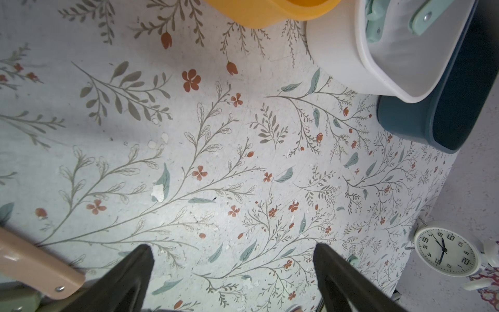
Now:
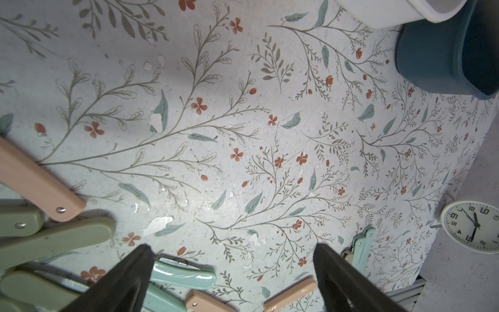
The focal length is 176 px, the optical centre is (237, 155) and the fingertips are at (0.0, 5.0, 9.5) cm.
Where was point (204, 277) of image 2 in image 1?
out of view
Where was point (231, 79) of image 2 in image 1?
[231, 146]
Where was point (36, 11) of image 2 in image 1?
[42, 107]
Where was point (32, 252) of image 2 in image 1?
out of view
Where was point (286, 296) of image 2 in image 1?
out of view
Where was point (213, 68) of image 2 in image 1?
[214, 138]
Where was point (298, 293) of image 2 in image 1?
out of view
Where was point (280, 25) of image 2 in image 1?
[276, 96]
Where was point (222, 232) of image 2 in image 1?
[218, 281]
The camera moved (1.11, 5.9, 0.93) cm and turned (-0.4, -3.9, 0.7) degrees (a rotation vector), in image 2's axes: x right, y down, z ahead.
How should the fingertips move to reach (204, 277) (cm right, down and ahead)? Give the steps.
Match in image 1: out of view, so can't triangulate
Estimated depth ≈ 21.0 cm
Right of the camera ≈ -3.9 cm
Down from the camera ≈ 13.8 cm
Offset = (right, down, depth) − fingertips = (-3.9, 13.8, 21.0) − (0.0, 5.0, 9.5) = (-3.9, 8.8, 11.5) cm
Between the fingers? no
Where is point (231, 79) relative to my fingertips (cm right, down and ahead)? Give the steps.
Match in image 1: (231, 146)
Lens distortion: small
With the camera's turn undone = (231, 146) rotated by (0.4, 3.9, -0.7) degrees = (243, 145)
Parallax in y = 145 − 79 = 66 px
Pixels from centre = 145 − 155 = -10 px
Depth = (focal length × move down − pixels from centre × move ahead) / parallax = (176 × 5.9 − (-10) × 0.93) / 66 = (1038.4 − (-9.3)) / 66 = 1047.7 / 66 = 15.9 cm
Right of the camera ≈ -0.5 cm
Down from the camera ≈ -6.4 cm
Offset = (right, down, depth) − fingertips = (-0.5, -6.4, 15.9) − (0.0, 5.0, 9.5) = (-0.5, -11.4, 6.4) cm
Between the fingers? no
